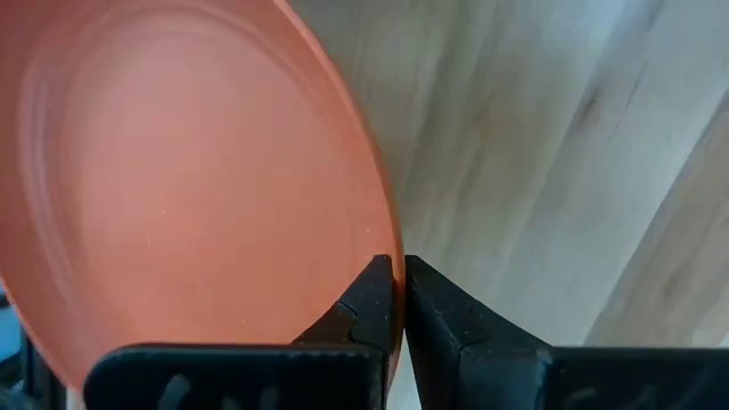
Depth estimate for the red plate located at (195, 171), please. Report lengths in cm. Just the number.
Answer: 13.5
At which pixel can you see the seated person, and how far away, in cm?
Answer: seated person not found
